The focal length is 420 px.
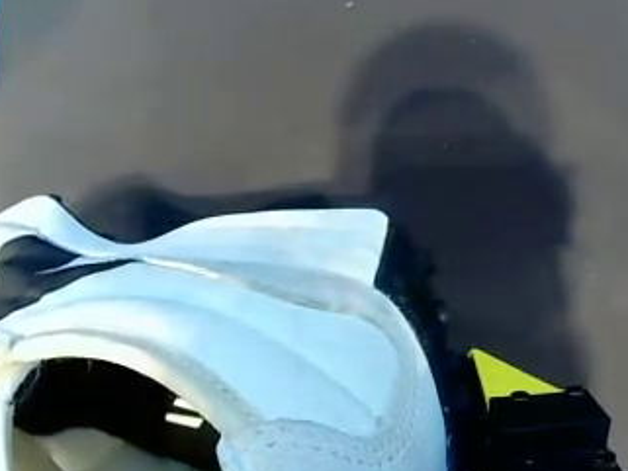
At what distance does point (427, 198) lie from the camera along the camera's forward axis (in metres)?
0.191

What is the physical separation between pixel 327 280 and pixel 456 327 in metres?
0.123

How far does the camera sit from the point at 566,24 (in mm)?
156

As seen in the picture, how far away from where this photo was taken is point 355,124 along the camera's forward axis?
19.5cm

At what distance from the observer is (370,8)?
18.3 cm

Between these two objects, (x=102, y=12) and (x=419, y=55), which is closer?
(x=419, y=55)

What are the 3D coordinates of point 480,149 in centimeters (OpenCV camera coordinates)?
(7.7, -4.0, 18.0)

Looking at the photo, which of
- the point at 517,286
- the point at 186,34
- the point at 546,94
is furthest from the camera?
the point at 186,34

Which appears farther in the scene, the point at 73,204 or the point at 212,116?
the point at 73,204

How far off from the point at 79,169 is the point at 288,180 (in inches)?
6.33

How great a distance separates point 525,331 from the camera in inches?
7.42

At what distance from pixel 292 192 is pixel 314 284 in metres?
0.116

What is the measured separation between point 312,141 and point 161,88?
10.2 centimetres

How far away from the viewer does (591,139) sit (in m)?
0.163

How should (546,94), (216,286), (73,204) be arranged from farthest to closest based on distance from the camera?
(73,204)
(546,94)
(216,286)

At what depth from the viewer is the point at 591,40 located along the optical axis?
0.503ft

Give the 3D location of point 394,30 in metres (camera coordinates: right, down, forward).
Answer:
(0.035, -0.100, 0.182)

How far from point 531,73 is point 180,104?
7.44 inches

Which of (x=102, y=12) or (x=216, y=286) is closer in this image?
(x=216, y=286)

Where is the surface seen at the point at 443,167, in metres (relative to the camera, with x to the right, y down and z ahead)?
(0.061, -0.032, 0.187)

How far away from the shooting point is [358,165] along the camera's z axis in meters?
0.198

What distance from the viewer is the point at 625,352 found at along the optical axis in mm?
174
